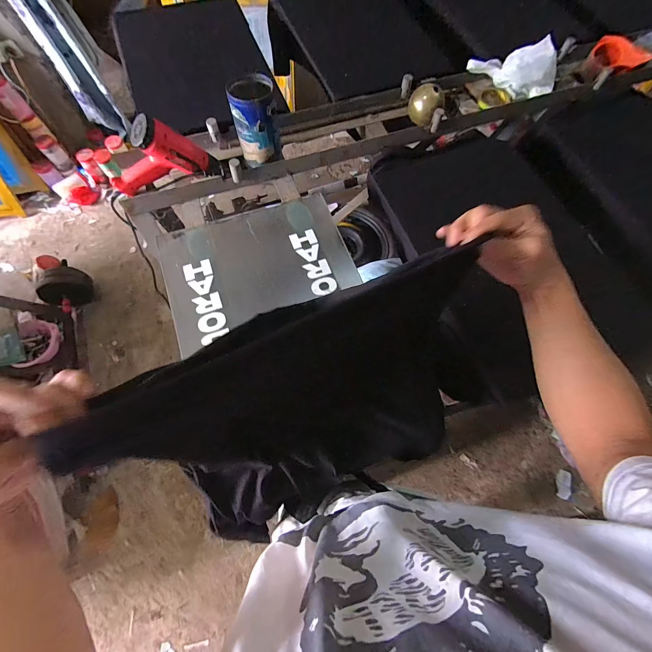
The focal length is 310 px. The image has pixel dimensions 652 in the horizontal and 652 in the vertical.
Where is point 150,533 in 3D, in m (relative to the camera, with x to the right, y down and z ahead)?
(-0.708, 0.836, 1.257)

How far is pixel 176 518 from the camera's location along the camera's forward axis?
1271 mm

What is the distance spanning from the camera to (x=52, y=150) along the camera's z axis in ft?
6.159

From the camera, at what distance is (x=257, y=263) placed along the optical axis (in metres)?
0.709

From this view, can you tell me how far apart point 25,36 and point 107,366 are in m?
1.737

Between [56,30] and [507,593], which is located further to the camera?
[56,30]

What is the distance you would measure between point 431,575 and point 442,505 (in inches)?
6.57

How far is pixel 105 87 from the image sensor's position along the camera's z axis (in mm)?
1816

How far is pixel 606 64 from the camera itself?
36.38 inches

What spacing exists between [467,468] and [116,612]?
1.496m

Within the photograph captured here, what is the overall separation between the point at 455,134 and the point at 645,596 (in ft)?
3.408

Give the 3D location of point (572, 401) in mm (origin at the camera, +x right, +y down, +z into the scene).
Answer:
(296, 91, 374)

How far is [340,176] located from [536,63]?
133.0cm

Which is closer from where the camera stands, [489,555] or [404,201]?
[489,555]

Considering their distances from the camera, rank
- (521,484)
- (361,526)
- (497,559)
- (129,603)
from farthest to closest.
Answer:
(521,484) → (129,603) → (361,526) → (497,559)

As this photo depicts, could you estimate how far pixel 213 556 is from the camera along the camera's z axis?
1235mm

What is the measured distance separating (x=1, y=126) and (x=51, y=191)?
1.174 ft

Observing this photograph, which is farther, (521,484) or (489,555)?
(521,484)

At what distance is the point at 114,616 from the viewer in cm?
114.8

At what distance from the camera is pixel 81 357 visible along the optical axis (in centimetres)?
149.0

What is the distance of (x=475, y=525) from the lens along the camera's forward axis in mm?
340

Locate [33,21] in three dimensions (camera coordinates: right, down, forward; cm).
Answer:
(-144.1, -150.1, 153.7)

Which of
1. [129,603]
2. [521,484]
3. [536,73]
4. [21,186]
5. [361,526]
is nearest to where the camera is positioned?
[361,526]
